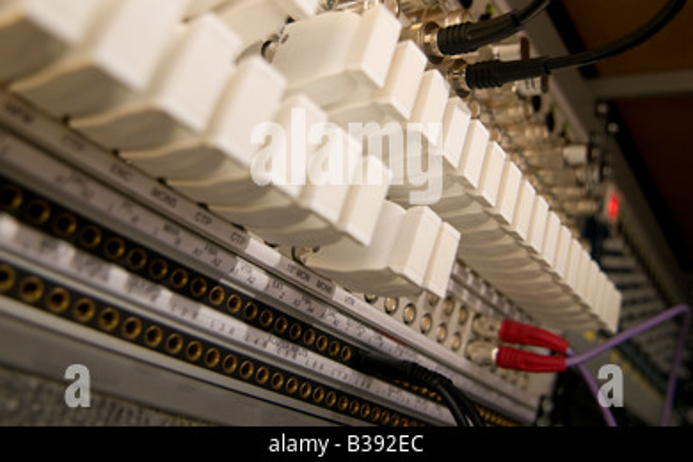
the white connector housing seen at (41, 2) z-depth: 167 mm
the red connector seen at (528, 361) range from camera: 360 mm
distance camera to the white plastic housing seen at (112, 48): 173 mm
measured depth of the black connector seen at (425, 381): 289 mm
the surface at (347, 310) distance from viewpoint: 281 mm
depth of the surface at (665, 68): 499 mm
